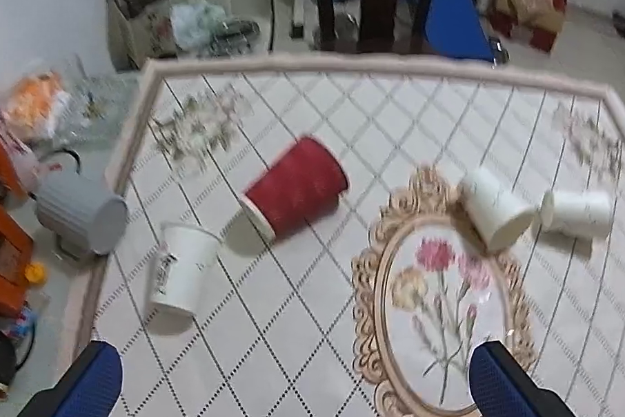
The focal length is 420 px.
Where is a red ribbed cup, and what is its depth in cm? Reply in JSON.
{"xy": [295, 194], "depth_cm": 45.4}
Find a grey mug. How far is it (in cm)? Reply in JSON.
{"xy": [78, 210], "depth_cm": 43.5}
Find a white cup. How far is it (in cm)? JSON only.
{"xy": [492, 208], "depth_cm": 43.9}
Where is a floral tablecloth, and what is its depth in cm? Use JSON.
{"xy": [290, 372], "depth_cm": 41.1}
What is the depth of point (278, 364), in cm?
41.5
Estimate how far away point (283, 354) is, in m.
0.421
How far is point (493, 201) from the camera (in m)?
0.441
